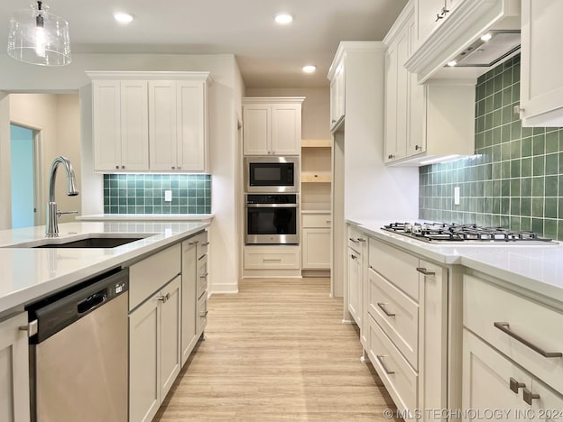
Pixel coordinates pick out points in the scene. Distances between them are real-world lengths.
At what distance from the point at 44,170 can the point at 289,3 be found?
4963 millimetres

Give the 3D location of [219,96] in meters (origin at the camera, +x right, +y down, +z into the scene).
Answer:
(-0.73, -1.35, 4.32)

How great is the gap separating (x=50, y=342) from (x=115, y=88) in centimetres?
376

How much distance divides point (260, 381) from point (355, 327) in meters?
1.22

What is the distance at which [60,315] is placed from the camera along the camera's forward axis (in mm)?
910

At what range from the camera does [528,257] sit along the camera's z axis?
115cm

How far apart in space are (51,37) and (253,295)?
3.10 m

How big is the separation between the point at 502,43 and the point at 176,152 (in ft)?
10.6

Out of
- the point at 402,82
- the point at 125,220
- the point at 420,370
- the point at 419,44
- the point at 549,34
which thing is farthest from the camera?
the point at 125,220

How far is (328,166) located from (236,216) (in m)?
2.01

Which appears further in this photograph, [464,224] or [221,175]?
[221,175]

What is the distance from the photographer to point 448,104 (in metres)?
2.27

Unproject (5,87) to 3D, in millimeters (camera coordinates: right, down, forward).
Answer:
(-3271, -1462, 4312)

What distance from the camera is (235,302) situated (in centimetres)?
398

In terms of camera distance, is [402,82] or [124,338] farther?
[402,82]

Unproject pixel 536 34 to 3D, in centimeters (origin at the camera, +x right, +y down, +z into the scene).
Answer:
(86, -59, 123)

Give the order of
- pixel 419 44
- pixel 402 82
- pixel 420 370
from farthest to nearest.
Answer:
pixel 402 82
pixel 419 44
pixel 420 370

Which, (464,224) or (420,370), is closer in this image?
(420,370)

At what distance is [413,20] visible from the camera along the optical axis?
2.39 m

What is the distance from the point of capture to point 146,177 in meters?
4.37

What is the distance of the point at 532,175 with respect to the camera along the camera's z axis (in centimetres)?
173

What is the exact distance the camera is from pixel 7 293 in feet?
2.31

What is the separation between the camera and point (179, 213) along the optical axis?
172 inches
